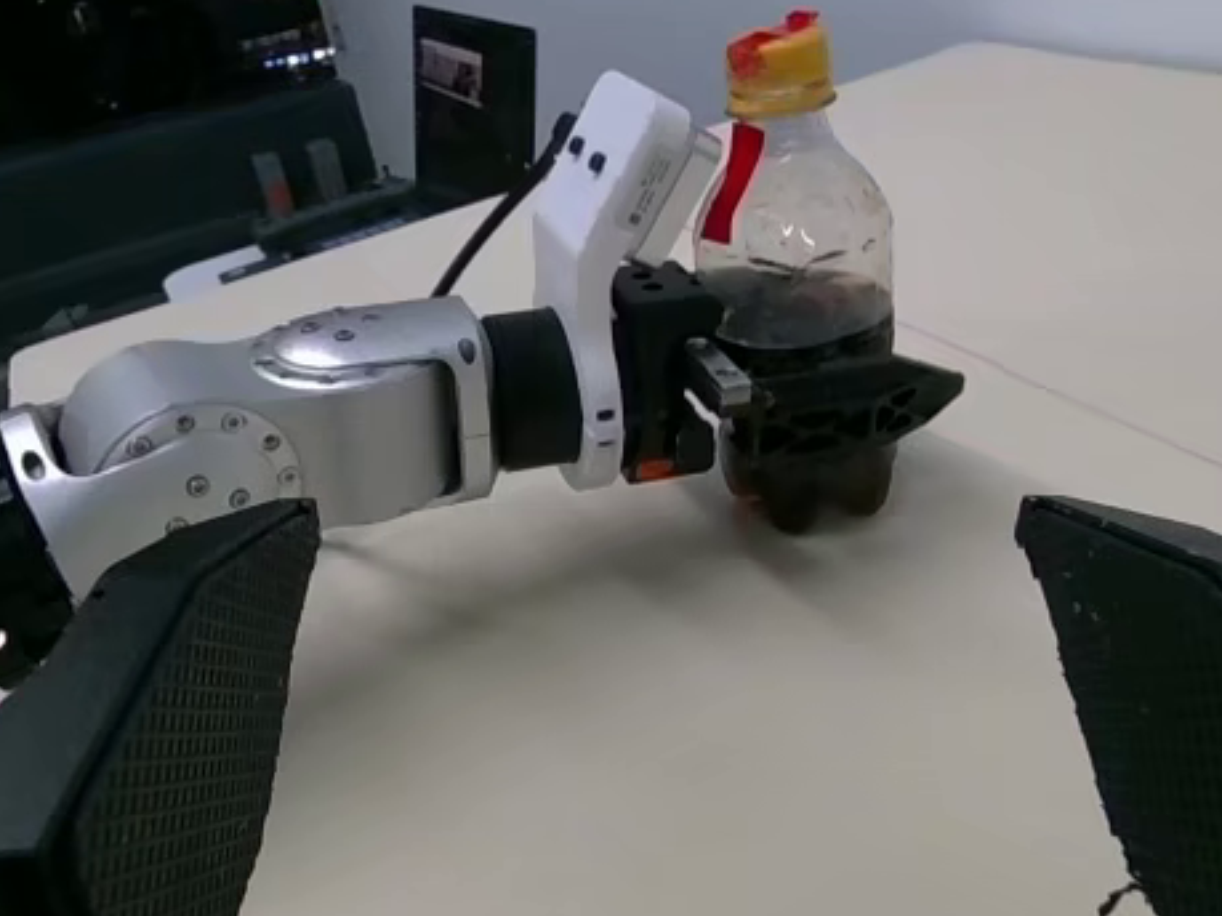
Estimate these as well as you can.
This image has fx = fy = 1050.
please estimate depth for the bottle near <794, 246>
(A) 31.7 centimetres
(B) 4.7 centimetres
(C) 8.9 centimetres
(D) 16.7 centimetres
A
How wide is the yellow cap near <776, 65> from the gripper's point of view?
2.9 centimetres.
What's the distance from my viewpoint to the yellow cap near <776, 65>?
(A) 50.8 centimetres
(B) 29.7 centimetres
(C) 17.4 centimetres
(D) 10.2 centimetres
B
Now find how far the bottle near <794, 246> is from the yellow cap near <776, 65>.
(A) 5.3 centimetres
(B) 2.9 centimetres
A
